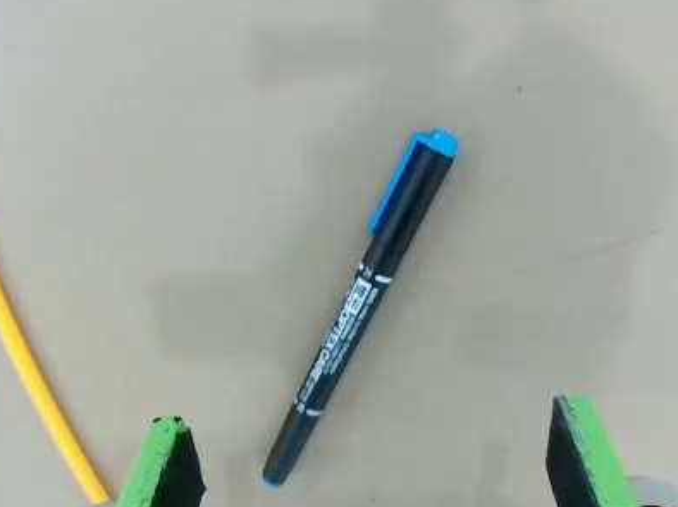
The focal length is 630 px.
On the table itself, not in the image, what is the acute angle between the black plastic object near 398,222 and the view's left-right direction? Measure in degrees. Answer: 65°
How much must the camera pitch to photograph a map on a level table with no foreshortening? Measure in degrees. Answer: 18°
